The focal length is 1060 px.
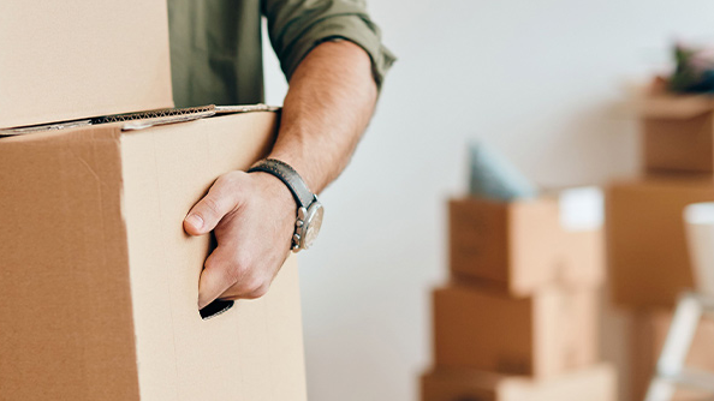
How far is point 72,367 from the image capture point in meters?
0.62

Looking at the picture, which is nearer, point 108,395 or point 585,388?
point 108,395

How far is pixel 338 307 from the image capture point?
3510 mm

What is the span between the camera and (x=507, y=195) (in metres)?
2.87

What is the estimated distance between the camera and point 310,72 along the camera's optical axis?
3.19 feet

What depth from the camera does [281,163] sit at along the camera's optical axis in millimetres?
812

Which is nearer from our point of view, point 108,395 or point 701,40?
point 108,395

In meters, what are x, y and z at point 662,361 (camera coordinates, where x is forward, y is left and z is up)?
(2.94, -0.84, -0.44)

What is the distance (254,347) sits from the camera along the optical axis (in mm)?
795

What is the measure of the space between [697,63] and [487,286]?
828 millimetres

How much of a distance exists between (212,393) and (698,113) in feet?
8.37

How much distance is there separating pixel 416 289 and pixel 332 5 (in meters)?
2.56

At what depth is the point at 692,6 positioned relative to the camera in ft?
11.2

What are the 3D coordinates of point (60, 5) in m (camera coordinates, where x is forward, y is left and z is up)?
(0.72, 0.20, 0.13)

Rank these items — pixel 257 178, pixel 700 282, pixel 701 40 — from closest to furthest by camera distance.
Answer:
1. pixel 257 178
2. pixel 700 282
3. pixel 701 40

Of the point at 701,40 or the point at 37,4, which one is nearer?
the point at 37,4

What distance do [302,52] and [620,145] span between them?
8.49 feet

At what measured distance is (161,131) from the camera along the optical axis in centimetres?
66

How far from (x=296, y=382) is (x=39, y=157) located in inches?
13.1

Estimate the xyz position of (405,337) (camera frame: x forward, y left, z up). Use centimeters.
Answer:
(353, -16, -46)

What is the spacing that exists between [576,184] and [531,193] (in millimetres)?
611

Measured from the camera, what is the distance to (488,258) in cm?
290

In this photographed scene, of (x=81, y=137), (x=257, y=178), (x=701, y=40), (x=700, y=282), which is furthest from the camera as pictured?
(x=701, y=40)
